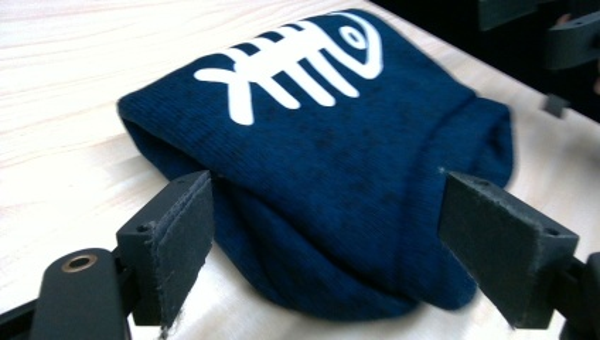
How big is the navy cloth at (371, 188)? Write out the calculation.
Physical size ≈ 15.7 cm
Edges: (250, 41), (466, 302)
Apparent size = √((466 - 250)² + (302 - 41)²) = 339 px
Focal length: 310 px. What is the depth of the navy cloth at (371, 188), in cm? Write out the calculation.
Distance = focal length × physical size / apparent size = 310 × 15.7 / 339 = 14.4 cm
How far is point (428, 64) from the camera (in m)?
0.23
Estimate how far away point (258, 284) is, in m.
0.12
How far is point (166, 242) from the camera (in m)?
0.07
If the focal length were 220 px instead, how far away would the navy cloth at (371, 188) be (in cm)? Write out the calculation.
Distance = focal length × physical size / apparent size = 220 × 15.7 / 339 = 10.2 cm
